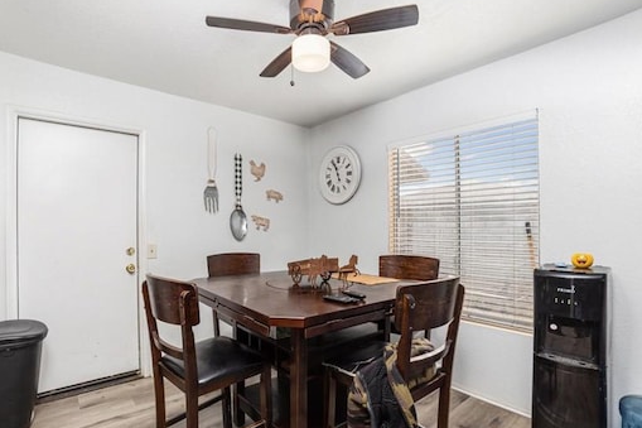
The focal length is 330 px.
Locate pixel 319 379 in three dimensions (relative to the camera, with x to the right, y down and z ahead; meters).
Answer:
(-0.01, 0.92, 1.78)

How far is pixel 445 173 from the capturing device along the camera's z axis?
269cm

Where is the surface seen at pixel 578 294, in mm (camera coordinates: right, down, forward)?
(1249, 400, 1674)

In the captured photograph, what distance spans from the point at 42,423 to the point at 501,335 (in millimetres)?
2996

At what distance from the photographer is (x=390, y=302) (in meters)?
1.52

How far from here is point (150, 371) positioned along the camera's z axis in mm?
2550

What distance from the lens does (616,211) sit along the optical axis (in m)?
1.91

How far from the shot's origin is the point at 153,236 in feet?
8.72

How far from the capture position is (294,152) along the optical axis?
148 inches

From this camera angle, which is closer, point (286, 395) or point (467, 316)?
point (286, 395)

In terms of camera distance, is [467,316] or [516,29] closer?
[516,29]

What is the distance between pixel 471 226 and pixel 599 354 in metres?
1.08

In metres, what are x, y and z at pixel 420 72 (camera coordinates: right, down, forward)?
(0.73, -1.04, 2.57)

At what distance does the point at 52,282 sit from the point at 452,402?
2978 mm

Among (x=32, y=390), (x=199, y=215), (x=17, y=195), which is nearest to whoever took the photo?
(x=32, y=390)

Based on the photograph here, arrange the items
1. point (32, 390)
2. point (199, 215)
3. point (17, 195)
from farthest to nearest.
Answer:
point (199, 215)
point (17, 195)
point (32, 390)

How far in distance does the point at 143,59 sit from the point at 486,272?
2.83 metres

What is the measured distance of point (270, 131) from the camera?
11.6ft

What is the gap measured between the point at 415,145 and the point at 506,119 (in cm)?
71

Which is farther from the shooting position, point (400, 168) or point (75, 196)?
point (400, 168)

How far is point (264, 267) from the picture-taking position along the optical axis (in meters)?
3.41

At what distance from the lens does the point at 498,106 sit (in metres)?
2.40

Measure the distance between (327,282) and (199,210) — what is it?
1611 mm
